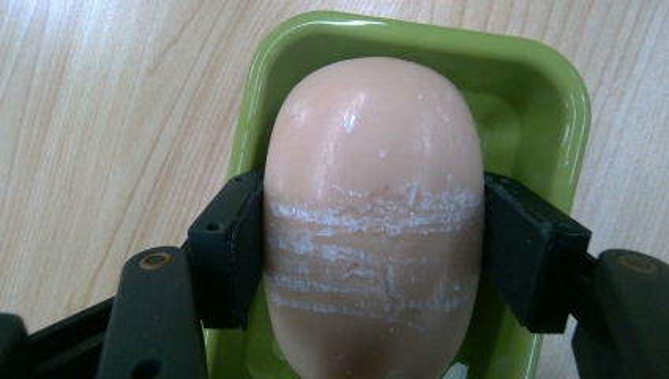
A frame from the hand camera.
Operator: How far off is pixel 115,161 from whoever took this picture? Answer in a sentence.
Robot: The distance from the camera to pixel 115,161 is 14.4 centimeters.
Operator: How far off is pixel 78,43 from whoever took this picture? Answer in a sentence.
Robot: The distance from the camera to pixel 78,43 is 14.6 centimeters.
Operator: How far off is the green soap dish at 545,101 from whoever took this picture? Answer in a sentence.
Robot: The distance from the camera to the green soap dish at 545,101 is 9.8 centimeters.
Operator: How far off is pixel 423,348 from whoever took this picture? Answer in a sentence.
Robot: The distance from the camera to pixel 423,348 is 7.4 centimeters.
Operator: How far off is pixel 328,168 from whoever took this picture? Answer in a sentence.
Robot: The distance from the camera to pixel 328,168 is 7.0 centimeters.
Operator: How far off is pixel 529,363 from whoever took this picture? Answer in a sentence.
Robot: The distance from the camera to pixel 529,363 is 8.3 centimeters.
